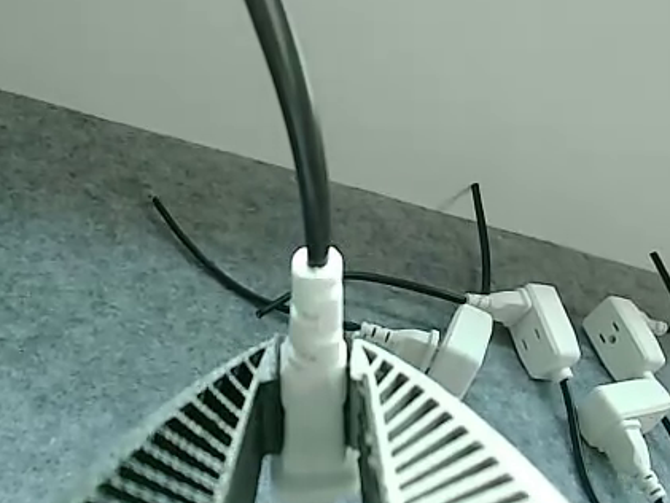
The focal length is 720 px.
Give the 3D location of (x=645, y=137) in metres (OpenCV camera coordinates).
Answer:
(0.201, -0.074, 0.466)

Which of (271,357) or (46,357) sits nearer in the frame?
(271,357)

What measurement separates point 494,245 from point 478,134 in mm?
77

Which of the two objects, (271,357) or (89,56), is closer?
(271,357)

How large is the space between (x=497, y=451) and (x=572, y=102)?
0.387 meters

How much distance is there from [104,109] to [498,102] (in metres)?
0.235

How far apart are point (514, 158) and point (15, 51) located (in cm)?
30.4

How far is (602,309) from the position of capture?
0.437m

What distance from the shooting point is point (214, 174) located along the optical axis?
1.379 ft

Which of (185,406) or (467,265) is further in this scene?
(467,265)

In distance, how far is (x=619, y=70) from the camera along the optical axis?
0.432 m

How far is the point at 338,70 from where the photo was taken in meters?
0.416

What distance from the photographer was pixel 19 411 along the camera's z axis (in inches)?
10.38

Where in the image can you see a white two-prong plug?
(314,421)

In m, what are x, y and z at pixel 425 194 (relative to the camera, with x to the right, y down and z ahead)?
(0.061, -0.038, 0.479)

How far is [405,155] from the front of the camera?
1.500ft

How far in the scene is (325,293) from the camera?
0.118m

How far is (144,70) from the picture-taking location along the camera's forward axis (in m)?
0.405
